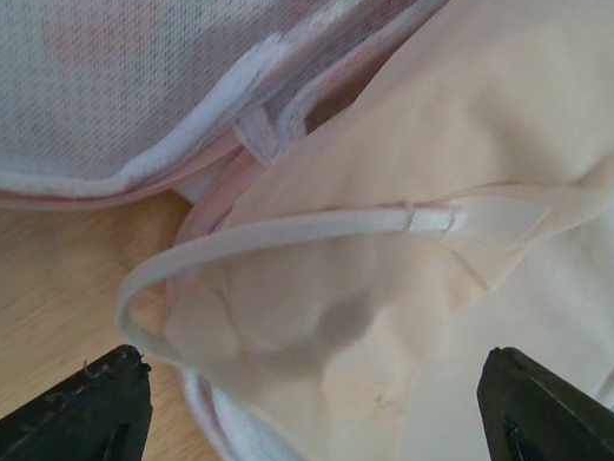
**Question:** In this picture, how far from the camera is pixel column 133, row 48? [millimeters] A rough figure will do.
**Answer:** 106

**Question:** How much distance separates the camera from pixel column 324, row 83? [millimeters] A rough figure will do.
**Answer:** 108

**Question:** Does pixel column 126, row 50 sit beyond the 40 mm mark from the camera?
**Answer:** Yes

